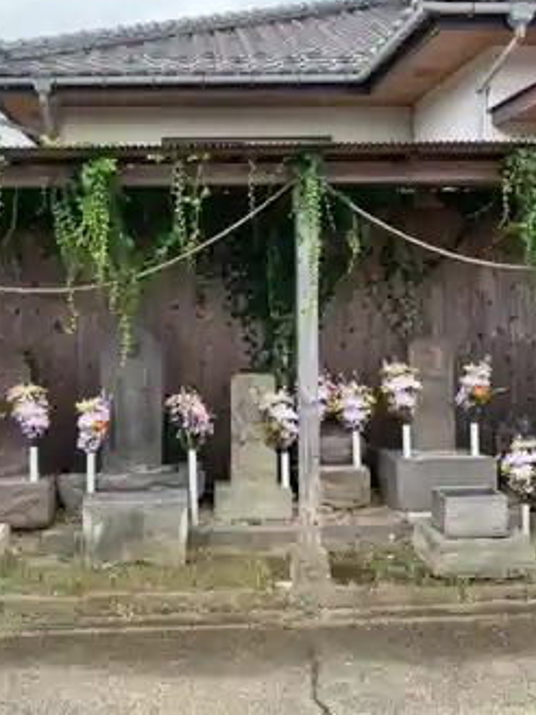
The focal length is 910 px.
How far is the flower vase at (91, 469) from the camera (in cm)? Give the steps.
Edge pixels: (91, 451), (91, 493)
Actual span parallel to the image plane ≈ 30.6 cm
Apparent span = 493 - 451 = 42 px
Depth = focal length × actual span / apparent span = 910 × 30.6 / 42 = 663.0 cm
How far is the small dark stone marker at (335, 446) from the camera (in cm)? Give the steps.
Edge pixels: (335, 422), (335, 465)
Actual span parallel to the image plane ≈ 33.0 cm
Apparent span = 465 - 422 = 43 px
Depth = focal length × actual span / apparent span = 910 × 33.0 / 43 = 698.4 cm
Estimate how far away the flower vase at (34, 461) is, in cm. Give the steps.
Edge pixels: (33, 444), (34, 481)
Actual span parallel to the image plane ≈ 27.5 cm
Apparent span = √((34 - 33)² + (481 - 444)²) = 37 px
Depth = focal length × actual span / apparent span = 910 × 27.5 / 37 = 676.4 cm
